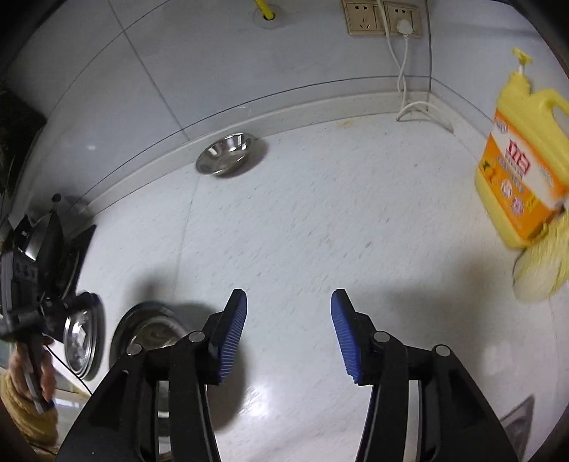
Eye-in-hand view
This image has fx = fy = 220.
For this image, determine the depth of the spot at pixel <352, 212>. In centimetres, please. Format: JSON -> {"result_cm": 28.3}
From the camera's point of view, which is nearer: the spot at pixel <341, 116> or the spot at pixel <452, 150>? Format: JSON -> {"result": "spot at pixel <452, 150>"}
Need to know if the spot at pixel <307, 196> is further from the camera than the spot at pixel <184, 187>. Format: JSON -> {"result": false}
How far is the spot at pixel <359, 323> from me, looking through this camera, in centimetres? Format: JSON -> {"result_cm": 8.6}
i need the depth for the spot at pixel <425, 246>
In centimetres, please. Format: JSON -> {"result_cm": 22.7}
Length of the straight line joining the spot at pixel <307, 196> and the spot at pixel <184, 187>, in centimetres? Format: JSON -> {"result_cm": 27.8}
